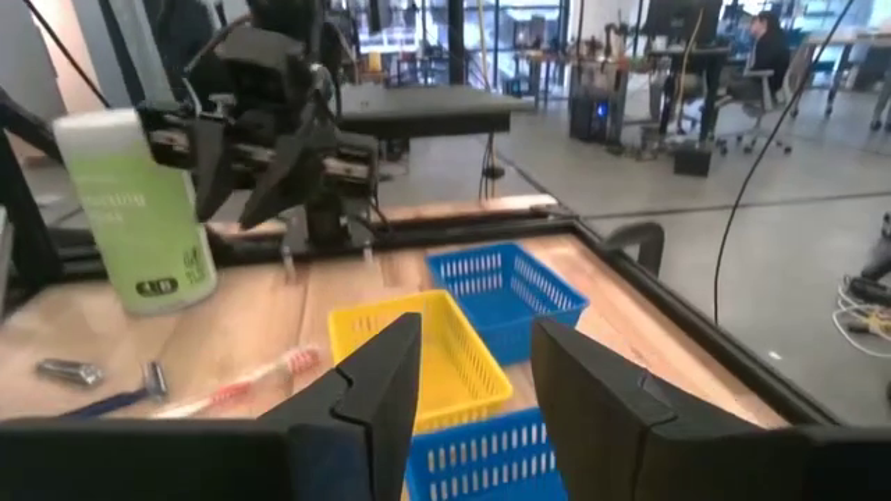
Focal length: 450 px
Prompt: Do we move right or left to line up with the blue bin at (x=506, y=290)?
(A) right
(B) left
Response: A

Prompt: Along the direction of approach, how far does the blue bin at (x=506, y=290) lie ahead of the tips?
(A) 20.2 centimetres
(B) 10.5 centimetres
(C) 38.9 centimetres
Response: C

